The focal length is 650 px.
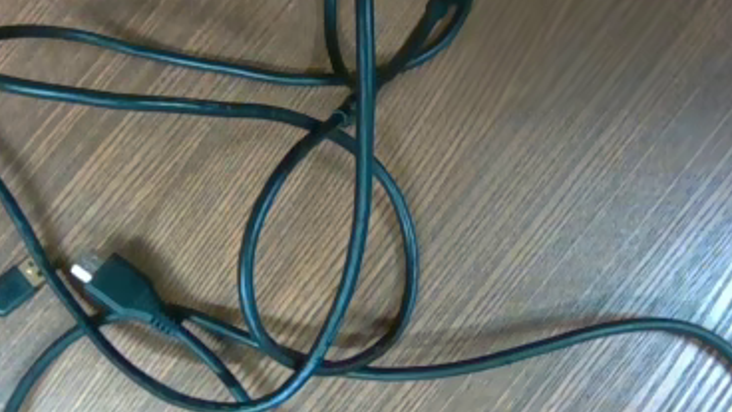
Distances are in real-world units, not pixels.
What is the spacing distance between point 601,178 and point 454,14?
9.9 centimetres

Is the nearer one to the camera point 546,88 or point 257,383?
point 257,383

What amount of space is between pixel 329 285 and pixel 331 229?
0.082 feet

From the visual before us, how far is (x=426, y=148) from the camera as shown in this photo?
0.299 metres

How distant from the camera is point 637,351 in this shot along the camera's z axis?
293 mm

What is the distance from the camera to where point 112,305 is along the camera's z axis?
0.857 feet

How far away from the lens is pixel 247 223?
0.272 meters

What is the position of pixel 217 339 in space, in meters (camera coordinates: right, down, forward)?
(-0.066, 0.059, 0.281)

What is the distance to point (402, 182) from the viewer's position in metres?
0.296

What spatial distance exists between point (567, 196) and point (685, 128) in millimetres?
62

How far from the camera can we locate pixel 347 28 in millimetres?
305

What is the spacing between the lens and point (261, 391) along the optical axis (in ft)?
0.915

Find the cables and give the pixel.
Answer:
(345, 114)

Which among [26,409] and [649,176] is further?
[649,176]

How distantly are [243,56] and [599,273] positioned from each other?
187 mm

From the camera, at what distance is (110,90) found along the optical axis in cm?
29.2

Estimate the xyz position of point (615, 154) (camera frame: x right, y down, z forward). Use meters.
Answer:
(0.110, -0.023, 0.305)
